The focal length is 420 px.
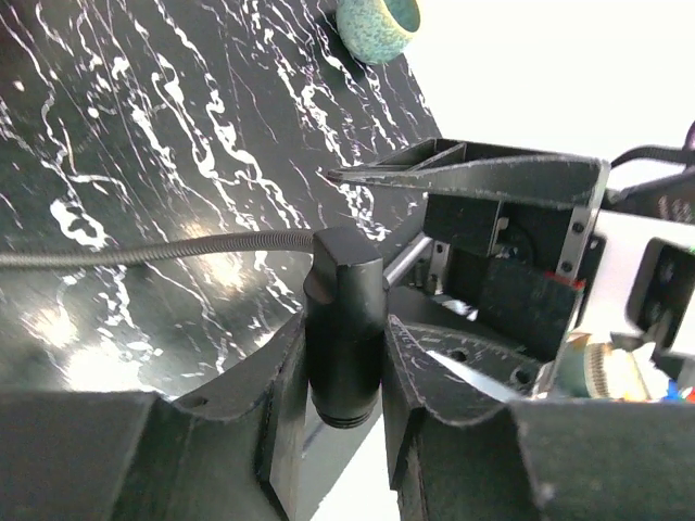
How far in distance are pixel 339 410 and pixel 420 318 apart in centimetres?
10.6

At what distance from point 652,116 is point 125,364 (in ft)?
2.414

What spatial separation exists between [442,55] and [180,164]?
1.693ft

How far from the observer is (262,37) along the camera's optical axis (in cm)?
48.5

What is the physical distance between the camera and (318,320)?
120 millimetres

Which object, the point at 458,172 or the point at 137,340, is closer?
the point at 458,172

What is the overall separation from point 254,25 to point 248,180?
19.2cm

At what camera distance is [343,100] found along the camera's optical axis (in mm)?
564

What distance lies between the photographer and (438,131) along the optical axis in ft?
2.354

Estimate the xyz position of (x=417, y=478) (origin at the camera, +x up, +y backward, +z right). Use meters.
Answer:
(-0.033, -0.065, 0.011)

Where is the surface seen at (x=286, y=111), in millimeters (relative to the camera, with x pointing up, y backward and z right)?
(178, -490, -73)

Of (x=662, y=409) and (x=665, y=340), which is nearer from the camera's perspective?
(x=662, y=409)

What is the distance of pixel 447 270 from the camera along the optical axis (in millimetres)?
267

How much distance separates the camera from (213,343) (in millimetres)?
382

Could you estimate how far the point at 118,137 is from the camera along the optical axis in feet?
1.167

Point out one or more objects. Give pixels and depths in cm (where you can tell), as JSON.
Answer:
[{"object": "black cylindrical hose fitting", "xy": [345, 370], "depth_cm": 12.5}, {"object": "thin black hose", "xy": [164, 253]}]

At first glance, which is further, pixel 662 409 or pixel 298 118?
pixel 298 118

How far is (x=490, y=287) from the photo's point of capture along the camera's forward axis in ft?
0.764
